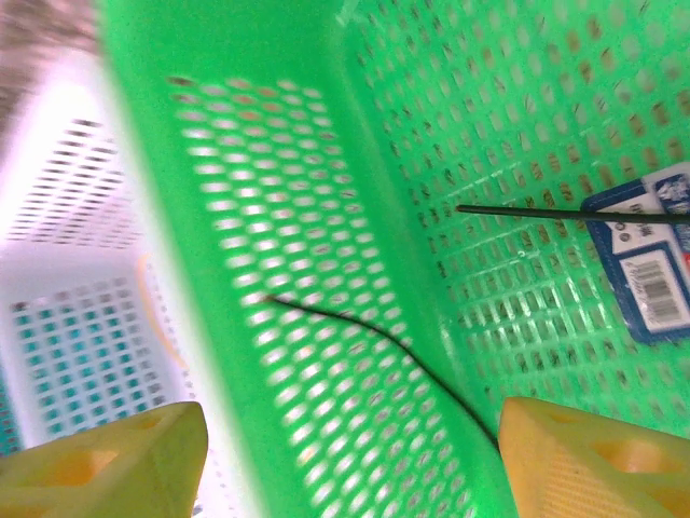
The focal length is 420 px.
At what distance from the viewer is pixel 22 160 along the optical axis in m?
0.211

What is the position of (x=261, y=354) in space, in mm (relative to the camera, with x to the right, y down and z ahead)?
(-30, 33, 146)

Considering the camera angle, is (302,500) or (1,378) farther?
(1,378)

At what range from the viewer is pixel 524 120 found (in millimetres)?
156

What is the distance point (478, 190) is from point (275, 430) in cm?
12.0

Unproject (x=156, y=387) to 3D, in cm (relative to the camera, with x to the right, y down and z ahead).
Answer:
(-15.9, 10.7, 34.7)

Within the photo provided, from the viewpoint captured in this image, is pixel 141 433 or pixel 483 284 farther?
pixel 483 284

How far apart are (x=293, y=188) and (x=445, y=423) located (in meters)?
0.123

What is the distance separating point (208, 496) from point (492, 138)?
352 mm

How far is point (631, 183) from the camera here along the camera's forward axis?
138 mm

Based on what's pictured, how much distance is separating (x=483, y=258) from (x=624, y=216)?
0.176 ft

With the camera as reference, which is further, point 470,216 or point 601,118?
point 470,216

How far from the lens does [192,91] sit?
0.160m

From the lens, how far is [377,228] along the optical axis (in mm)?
193

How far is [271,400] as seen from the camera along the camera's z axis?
0.472ft

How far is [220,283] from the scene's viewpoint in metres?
0.145

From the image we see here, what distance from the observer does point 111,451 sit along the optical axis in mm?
71

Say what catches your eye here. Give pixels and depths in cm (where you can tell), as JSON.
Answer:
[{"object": "black cable", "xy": [356, 321]}, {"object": "blue label", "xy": [652, 259], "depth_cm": 13.8}]
